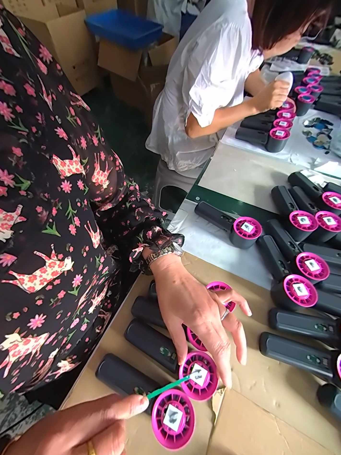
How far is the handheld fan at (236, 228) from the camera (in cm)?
43.7
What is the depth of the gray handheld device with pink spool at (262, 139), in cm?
60.1
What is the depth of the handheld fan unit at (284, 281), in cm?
38.1
